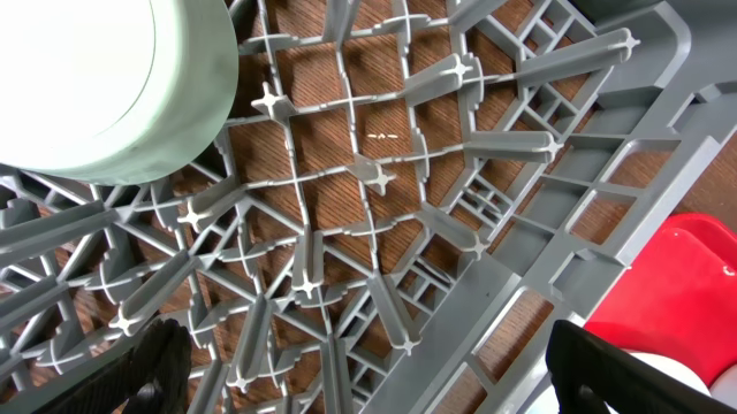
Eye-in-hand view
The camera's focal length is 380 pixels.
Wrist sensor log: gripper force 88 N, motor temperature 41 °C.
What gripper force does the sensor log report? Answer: The reported gripper force is 88 N.
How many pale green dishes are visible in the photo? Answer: There is one pale green dish visible.
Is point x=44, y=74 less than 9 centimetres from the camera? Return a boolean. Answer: false
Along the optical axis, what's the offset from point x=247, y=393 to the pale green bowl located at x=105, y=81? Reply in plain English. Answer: Approximately -13 centimetres.
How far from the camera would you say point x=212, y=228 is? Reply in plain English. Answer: Around 22 centimetres.
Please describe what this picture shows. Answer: The picture shows a grey plastic dish rack on a brown wood-grain surface, with a pale green rounded dish resting on it at the upper left, a red item and white items at the lower right, and two dark gripper fingers at the bottom edge.
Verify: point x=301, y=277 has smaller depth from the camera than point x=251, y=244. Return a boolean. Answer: true
